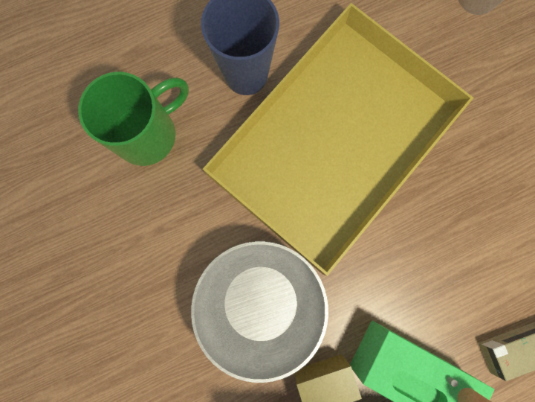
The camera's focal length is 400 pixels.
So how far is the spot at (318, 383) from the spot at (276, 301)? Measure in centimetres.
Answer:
9.7
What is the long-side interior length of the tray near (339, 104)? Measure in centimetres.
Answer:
25.6
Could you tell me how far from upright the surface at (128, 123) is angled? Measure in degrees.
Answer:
90
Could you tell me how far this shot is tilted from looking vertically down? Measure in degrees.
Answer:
8
